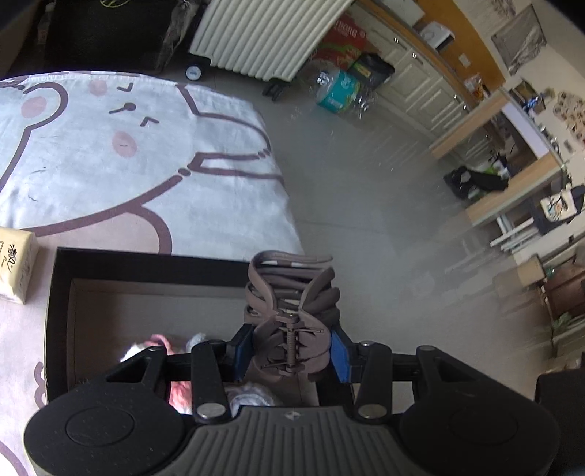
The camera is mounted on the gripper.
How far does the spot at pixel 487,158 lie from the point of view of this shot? 203.2 cm
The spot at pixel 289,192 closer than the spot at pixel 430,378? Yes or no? no
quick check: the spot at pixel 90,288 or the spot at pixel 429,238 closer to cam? the spot at pixel 90,288
